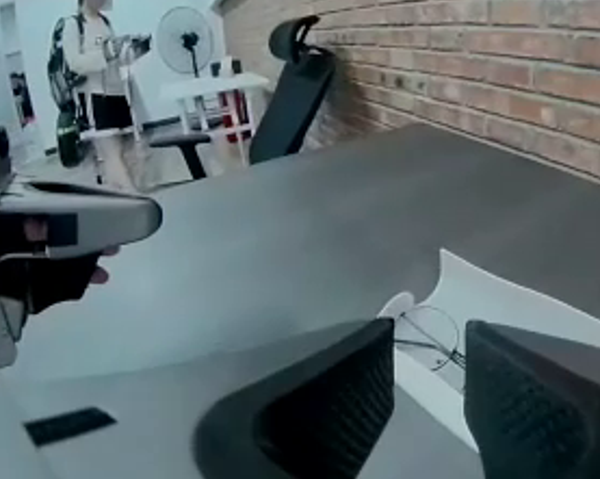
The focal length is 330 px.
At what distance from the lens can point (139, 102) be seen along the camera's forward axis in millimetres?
3979

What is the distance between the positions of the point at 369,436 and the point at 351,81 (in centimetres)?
112.4

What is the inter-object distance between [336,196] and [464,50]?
0.41 meters

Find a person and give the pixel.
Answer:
[89,70]

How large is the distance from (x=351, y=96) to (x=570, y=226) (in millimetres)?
933

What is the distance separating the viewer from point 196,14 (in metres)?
3.53

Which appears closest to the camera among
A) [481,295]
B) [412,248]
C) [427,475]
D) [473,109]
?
[427,475]

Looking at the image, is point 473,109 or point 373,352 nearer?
point 373,352

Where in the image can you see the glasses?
(425,343)

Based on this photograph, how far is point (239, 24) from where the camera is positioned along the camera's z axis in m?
2.71

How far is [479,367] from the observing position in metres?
0.09

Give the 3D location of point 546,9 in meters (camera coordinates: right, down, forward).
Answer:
(0.359, -0.358, 0.326)

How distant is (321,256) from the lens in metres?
0.37

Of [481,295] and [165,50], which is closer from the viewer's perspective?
[481,295]

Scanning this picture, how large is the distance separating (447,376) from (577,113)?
1.476 ft

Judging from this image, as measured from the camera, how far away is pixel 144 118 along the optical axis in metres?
4.06

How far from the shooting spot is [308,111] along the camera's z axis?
0.94 meters

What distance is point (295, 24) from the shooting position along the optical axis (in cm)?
88.6

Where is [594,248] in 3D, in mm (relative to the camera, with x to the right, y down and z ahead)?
(314, 25, 264)
